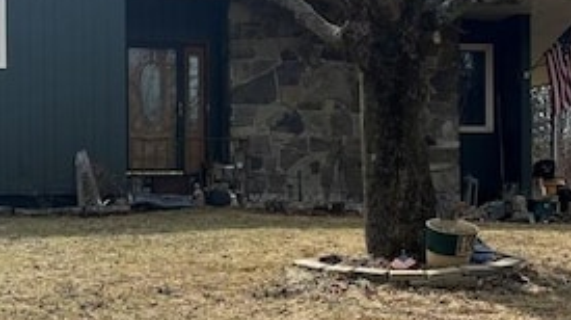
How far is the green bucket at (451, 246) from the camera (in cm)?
528.9
